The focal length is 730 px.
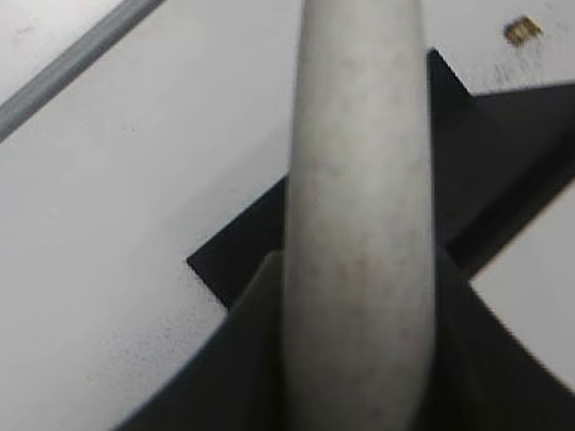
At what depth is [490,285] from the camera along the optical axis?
1.218 feet

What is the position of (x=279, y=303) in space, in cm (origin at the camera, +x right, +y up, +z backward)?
(-0.1, -1.2, -10.0)

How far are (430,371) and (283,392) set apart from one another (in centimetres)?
1.8

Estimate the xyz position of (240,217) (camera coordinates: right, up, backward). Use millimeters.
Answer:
(-21, -1, -344)

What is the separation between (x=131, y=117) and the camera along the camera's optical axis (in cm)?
33.6

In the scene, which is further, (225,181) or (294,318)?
(225,181)

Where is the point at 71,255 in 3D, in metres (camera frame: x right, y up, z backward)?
(-0.094, -0.017, -0.339)

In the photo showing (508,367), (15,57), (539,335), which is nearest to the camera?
(508,367)

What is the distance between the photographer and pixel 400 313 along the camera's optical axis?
0.083 m

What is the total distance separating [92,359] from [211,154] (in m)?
0.105

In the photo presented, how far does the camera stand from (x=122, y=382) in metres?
0.349

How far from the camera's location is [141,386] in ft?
1.151

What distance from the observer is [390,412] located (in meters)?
0.081

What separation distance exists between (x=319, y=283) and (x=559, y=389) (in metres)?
0.028

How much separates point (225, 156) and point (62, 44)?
84 millimetres

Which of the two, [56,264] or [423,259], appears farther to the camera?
[56,264]

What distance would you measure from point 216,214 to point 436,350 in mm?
261

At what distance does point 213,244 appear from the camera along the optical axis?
344 mm

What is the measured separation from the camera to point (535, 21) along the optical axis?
1.176 feet

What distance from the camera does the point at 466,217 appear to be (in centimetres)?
23.4

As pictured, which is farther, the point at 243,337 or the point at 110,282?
the point at 110,282

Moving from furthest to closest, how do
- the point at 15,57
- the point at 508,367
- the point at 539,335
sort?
the point at 539,335 > the point at 15,57 > the point at 508,367

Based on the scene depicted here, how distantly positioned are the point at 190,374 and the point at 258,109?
267 mm
